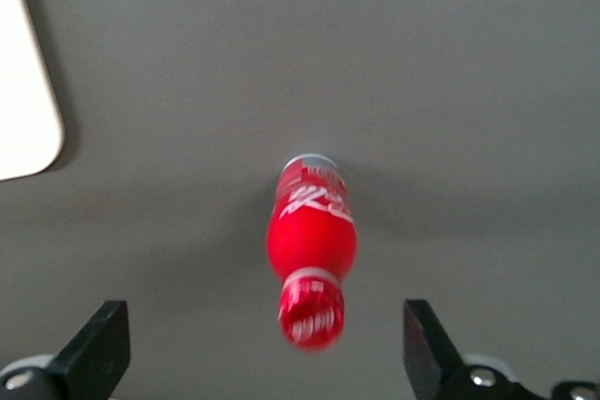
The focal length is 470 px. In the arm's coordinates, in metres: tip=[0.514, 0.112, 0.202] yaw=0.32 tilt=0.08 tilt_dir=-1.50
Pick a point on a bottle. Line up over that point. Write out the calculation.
Bottle: at (310, 243)
Spot straight below the gripper: (278, 195)
Gap right in the image ≈ 0.019 m
Gap up in the image ≈ -0.007 m
Image right, in the arm's axes = (cos(yaw), sin(yaw)) = (cos(0.32), sin(0.32)) = (0.949, 0.315)
Image up, in the arm's axes = (-sin(yaw), cos(yaw)) = (-0.315, 0.949)
Move = gap right × image right + gap up × image up = 0.019 × (0.949, 0.315) + (-0.007) × (-0.315, 0.949) = (0.020, -0.001) m
Goal = tip + move = (0.514, 0.112) + (0.020, -0.001) = (0.534, 0.111) m
Distance to move = √(0.020² + (-0.001)²) = 0.02002 m
Lined up before the move (within 0.02 m)? 0.02002 ≥ 0.02, so no
